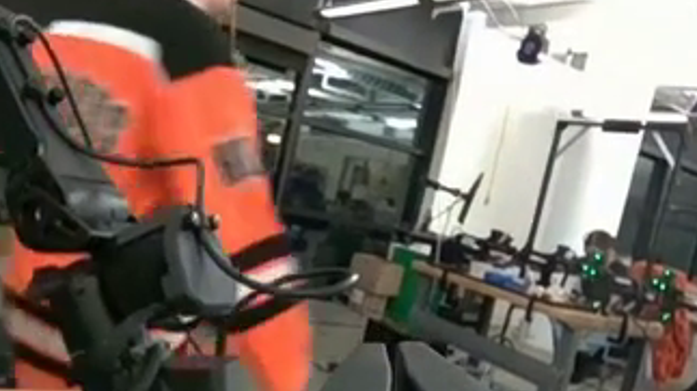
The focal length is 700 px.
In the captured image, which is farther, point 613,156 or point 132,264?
point 613,156

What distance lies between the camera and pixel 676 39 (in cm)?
482.9

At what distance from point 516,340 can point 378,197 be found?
1.997 meters

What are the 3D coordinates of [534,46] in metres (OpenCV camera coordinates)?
(1.248, -0.993, 4.937)

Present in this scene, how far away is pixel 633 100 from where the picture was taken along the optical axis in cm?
490.0

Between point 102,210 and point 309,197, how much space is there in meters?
4.514

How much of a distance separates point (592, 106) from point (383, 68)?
1.447 m

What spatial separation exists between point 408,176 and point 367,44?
0.957 metres

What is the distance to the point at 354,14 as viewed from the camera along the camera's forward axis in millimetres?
5044

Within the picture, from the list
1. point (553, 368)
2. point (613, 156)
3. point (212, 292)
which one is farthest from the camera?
point (613, 156)

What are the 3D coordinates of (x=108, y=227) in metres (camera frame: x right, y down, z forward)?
(-0.153, 0.021, 0.454)

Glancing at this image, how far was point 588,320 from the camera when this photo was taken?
9.653 ft

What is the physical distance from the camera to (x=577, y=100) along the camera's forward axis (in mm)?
4920

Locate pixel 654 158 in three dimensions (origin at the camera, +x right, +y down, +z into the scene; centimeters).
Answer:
(206.7, -24.0, 487.8)

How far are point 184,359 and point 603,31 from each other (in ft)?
16.216

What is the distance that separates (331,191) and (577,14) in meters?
2.033

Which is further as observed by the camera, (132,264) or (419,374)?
(132,264)

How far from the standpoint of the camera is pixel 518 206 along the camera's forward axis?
4.912 meters

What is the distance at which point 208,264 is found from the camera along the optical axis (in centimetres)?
44.2

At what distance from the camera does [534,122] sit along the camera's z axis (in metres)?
4.926

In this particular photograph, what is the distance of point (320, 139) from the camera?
16.381ft

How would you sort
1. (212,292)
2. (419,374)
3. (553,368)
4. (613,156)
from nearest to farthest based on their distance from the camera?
(419,374), (212,292), (553,368), (613,156)

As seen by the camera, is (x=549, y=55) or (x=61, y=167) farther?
(x=549, y=55)
